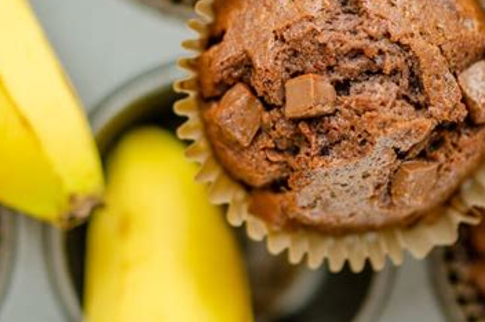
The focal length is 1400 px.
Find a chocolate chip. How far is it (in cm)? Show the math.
Pixel: (239, 114)
Edges: (237, 83), (241, 146)
Span in the image = √((241 - 237)² + (146 - 83)²) = 63 px
True span ≈ 1.2 cm
Depth = focal length · true span / span in the image = 1400 · 1.2 / 63 = 26.7 cm
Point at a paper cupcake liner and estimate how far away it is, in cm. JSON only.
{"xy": [467, 191], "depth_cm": 28.3}
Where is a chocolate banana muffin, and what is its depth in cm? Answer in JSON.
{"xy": [349, 84], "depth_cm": 25.6}
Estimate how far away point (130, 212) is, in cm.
29.4
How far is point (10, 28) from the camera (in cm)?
28.1
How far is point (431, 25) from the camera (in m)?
0.26
